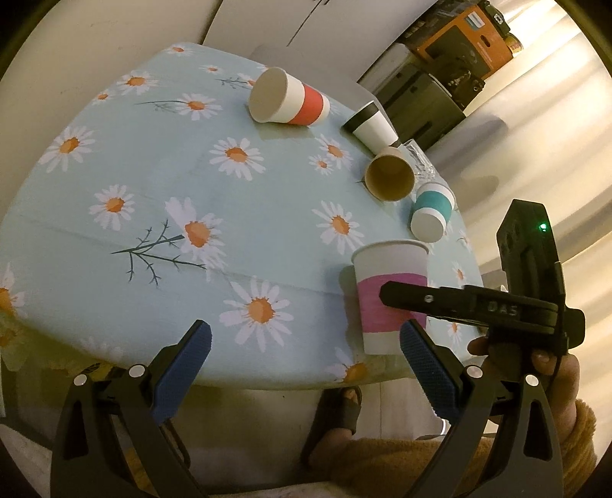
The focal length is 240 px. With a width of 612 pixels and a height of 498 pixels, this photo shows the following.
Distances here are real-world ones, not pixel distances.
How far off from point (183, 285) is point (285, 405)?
522 millimetres

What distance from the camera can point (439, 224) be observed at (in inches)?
11.87

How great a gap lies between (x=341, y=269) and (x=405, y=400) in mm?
800

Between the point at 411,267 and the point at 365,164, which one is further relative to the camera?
the point at 365,164

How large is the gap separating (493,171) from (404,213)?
89.1 cm

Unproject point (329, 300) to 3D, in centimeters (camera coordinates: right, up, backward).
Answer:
(2.0, -3.8, -20.6)

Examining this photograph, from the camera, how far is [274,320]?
0.560 feet

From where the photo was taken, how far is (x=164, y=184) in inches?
6.44

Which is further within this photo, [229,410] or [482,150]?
[482,150]

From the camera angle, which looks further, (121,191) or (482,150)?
(482,150)

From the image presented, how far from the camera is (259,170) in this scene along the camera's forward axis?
0.738ft

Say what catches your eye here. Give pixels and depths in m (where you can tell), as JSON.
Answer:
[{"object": "black-rimmed white cup", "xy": [371, 125], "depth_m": 0.334}, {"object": "brown cup", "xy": [390, 176], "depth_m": 0.311}, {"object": "red-banded cup", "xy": [287, 98], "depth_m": 0.219}, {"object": "clear glass", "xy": [421, 161]}, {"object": "daisy tablecloth", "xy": [191, 172], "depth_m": 0.182}, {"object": "teal-banded cup", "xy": [432, 211], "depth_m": 0.304}]

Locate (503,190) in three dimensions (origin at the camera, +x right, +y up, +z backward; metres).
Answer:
(0.900, 0.305, -0.778)

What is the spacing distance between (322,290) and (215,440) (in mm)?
493

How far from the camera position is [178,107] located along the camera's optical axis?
0.659 ft

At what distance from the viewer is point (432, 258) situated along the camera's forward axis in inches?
13.62

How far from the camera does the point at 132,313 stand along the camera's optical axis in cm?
11.8

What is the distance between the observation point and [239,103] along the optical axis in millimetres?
256
